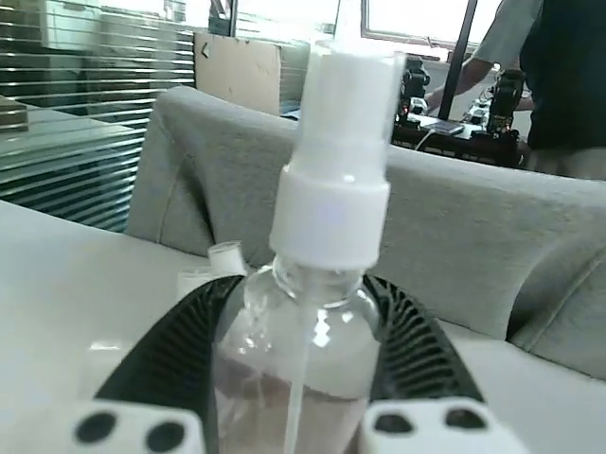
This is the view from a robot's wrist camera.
Operator: Depth of the spot at [41, 357] from the viewer? Roughly is fine. Say it as you would aloud.
Robot: Thirty-six centimetres.
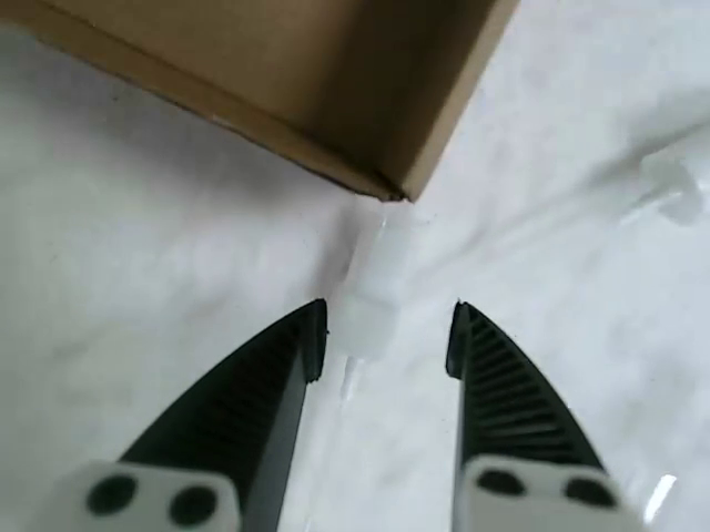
Operator: Depth of the spot at [40, 187] from the viewer? Roughly is fine. Say it as you would aloud.
Robot: Sixteen centimetres.
